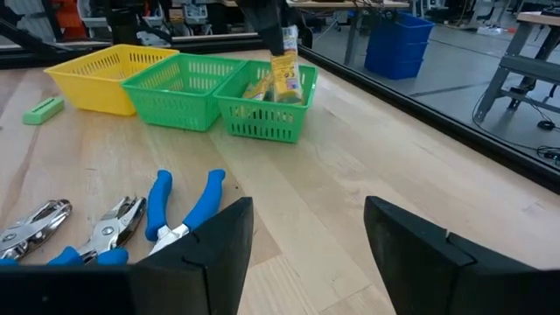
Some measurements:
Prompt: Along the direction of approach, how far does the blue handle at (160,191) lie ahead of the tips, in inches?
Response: Approx. 4.9in

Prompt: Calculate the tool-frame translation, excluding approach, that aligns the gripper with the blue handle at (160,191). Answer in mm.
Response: 116mm left, 56mm down

